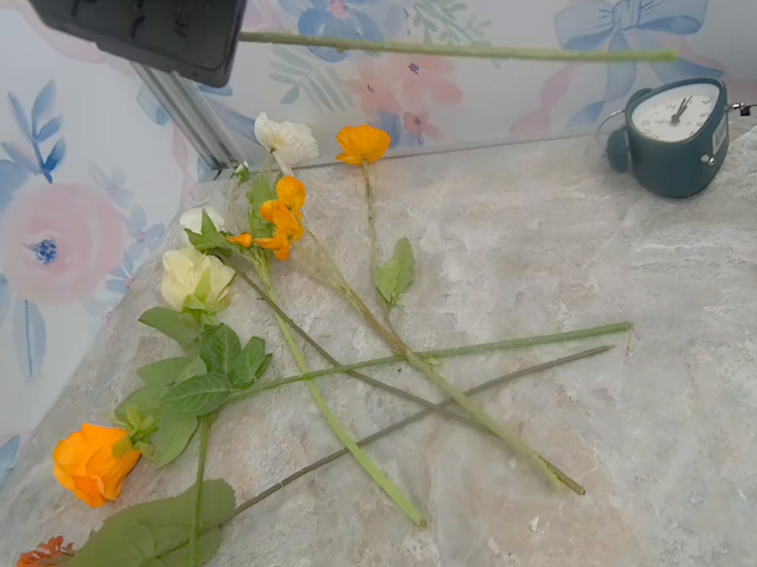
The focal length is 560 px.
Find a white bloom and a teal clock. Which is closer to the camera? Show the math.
White bloom: at (197, 278), depth ≈ 57.4 cm
Teal clock: at (672, 140), depth ≈ 45.1 cm
Compare the depths: 45.1 < 57.4
Answer: teal clock
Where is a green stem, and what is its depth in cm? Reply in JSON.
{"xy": [540, 57], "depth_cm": 57.6}
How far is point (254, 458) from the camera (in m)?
0.46
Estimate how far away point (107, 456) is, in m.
0.47
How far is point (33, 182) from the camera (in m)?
0.59
